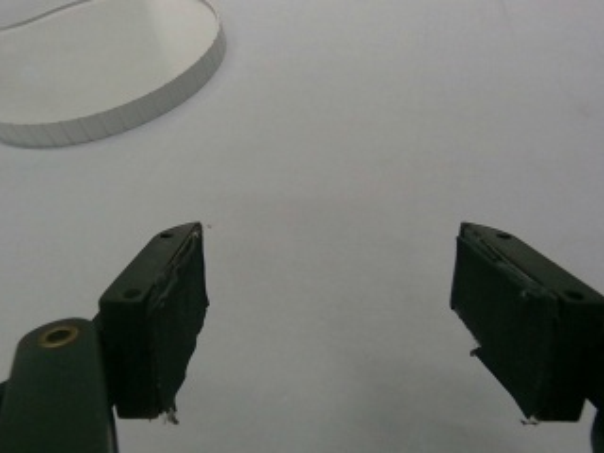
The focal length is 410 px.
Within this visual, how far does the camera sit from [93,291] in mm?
166

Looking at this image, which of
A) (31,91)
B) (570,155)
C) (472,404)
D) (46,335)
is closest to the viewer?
(46,335)

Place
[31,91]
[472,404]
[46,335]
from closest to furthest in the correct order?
[46,335], [472,404], [31,91]

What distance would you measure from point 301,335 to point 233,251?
4.7 centimetres

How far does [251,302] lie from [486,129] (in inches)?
5.64

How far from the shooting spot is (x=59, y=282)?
0.557ft

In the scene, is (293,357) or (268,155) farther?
(268,155)

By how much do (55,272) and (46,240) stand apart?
0.021 meters

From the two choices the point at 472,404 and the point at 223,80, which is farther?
the point at 223,80

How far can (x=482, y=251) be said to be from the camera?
0.087 meters

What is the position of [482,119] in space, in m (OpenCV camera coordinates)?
(0.091, -0.054, 0.209)

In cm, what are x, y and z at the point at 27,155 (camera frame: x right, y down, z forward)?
(-15.3, -4.0, 22.4)

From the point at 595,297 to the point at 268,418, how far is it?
0.328ft

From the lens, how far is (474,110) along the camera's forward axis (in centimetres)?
21.4

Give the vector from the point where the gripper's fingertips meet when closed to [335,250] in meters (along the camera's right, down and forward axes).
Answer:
(0.007, 0.003, 0.056)

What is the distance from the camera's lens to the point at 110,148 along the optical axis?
0.726 ft

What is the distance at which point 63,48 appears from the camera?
0.894 feet

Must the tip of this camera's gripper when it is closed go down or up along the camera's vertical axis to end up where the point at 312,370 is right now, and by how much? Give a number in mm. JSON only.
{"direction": "down", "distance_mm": 43}

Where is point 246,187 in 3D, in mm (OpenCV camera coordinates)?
(-26, -18, 194)

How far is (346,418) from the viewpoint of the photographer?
129 millimetres

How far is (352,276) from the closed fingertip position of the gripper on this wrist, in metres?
0.051

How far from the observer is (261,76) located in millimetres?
250

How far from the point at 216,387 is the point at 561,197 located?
159mm

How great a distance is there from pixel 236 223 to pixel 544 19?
0.781 feet

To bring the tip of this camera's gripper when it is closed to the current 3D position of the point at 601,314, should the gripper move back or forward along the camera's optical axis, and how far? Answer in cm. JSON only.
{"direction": "back", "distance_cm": 4.6}

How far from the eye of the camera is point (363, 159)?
0.199 m

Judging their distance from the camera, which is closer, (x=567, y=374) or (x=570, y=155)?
(x=567, y=374)
